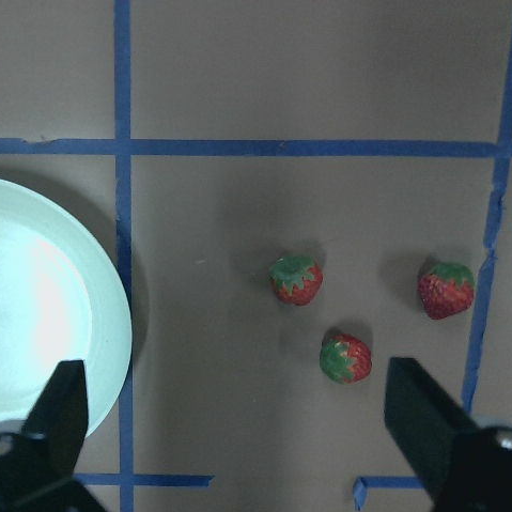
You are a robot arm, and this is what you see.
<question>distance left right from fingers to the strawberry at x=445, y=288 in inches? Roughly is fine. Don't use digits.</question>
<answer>right five inches</answer>
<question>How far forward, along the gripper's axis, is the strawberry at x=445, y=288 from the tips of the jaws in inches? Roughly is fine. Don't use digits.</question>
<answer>six inches</answer>
